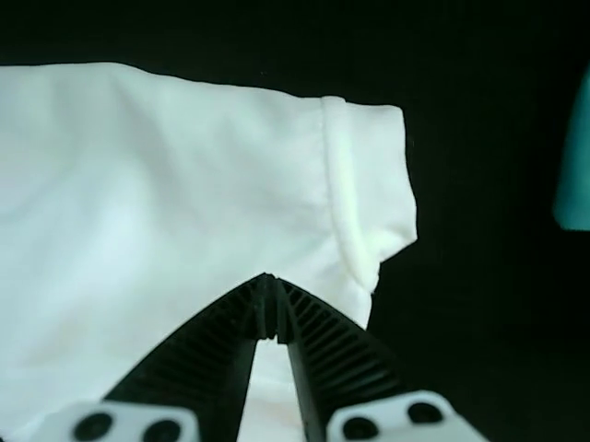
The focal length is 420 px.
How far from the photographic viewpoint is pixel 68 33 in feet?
0.535

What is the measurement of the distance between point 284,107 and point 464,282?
107mm

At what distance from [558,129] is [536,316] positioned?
3.17 inches

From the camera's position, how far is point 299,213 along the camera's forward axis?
175 millimetres

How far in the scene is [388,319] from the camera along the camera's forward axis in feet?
0.611

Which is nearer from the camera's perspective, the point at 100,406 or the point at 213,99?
the point at 100,406

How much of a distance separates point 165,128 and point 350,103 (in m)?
0.075

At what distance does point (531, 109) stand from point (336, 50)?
0.264 feet

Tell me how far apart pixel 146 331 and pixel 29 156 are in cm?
8.9

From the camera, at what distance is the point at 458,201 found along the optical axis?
0.571ft

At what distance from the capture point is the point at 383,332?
188mm

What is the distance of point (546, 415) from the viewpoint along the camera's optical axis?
7.71 inches

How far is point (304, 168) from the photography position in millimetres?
170

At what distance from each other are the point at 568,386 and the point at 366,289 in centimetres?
10.7

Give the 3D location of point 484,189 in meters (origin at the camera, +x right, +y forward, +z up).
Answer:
(0.080, 0.173, 0.011)

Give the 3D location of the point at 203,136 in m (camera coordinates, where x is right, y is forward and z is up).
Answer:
(-0.035, 0.170, 0.032)

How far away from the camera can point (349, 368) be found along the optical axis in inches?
3.50

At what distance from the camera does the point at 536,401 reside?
195 millimetres

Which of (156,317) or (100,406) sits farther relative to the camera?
(156,317)

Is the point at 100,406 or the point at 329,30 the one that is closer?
the point at 100,406

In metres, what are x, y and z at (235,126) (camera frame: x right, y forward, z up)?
(-0.022, 0.169, 0.036)
